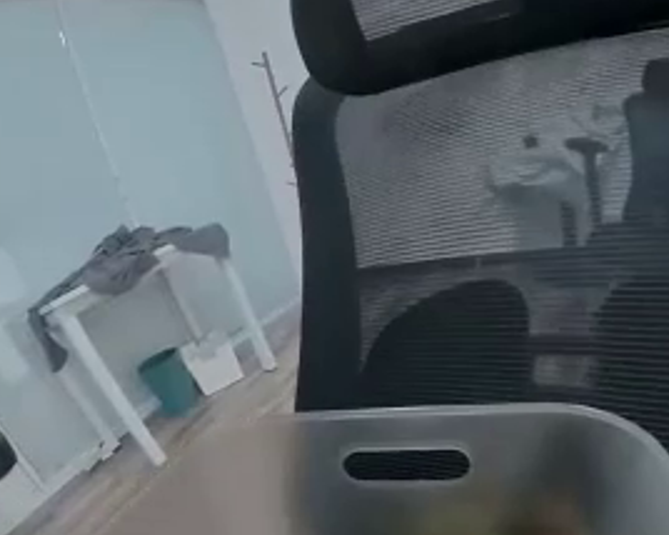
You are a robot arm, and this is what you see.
**Question:** how far away is point (490, 56) from the camera in this shot
Give it in feet. Round it. Use a full sentence.
**Answer:** Seen from the camera, point (490, 56) lies at a depth of 1 foot.

**Question:** Which one is farther, camera-wise: point (76, 386) or point (255, 196)? Use a full sentence.
**Answer:** Out of point (76, 386) and point (255, 196), the one further from the camera is point (255, 196).

**Question:** whether point (637, 253) is farther from the viewer than point (36, 143)
True or false?
**Answer:** False

**Question:** Camera-to-point (215, 56) range? Give it in feet. Round it. Use a full sentence.
**Answer:** Point (215, 56) is at a depth of 8 feet.

**Question:** Please give distance of point (36, 143) from point (215, 56). Give it in feet. Round it. Use a full sentence.
**Answer:** The segment joining point (36, 143) and point (215, 56) has a length of 5 feet.

**Question:** Point (255, 196) is how far from point (512, 293)? Give it in feet. Round it. Use a full sentence.
**Answer:** Going straight from point (512, 293) to point (255, 196) covers 9 feet.

